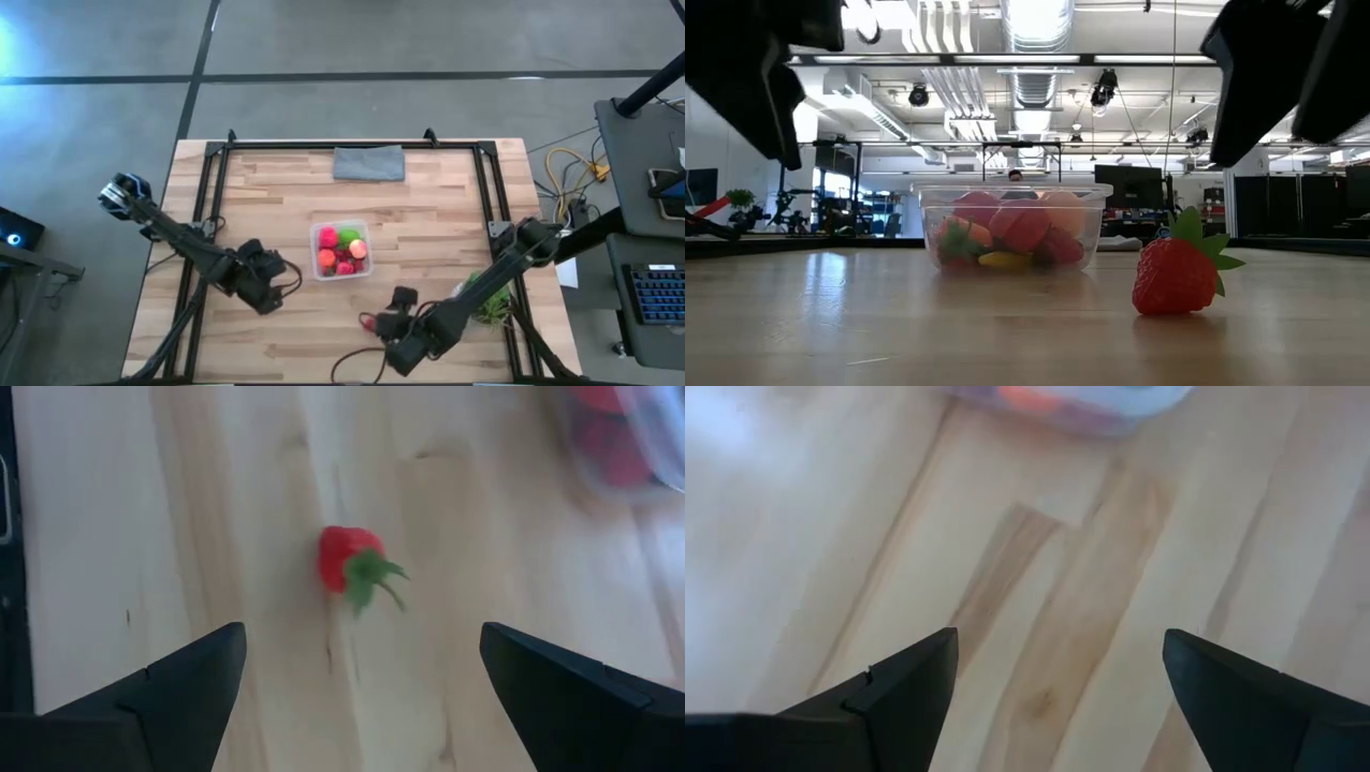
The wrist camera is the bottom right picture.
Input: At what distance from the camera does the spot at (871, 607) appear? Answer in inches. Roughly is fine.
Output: 8 in
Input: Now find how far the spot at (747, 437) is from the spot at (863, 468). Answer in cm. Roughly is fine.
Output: 8 cm
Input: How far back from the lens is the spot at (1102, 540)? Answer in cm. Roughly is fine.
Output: 20 cm
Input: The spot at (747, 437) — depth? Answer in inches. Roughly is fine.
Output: 8 in
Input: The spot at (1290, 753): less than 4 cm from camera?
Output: No
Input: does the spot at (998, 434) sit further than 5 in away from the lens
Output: Yes
